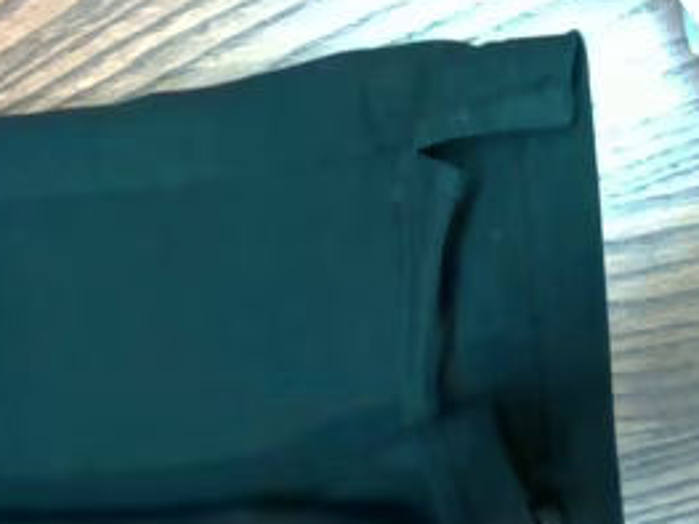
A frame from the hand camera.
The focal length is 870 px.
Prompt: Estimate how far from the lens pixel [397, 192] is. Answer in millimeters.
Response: Its depth is about 261 millimeters.

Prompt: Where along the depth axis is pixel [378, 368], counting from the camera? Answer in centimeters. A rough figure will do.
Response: Estimated at 27 centimeters.

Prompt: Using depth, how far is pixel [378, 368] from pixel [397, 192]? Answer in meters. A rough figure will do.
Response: The distance is about 0.05 meters.

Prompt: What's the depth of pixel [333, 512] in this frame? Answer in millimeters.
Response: Maybe 278 millimeters.

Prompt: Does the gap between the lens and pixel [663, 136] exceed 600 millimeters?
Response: No

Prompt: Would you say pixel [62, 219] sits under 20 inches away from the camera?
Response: Yes

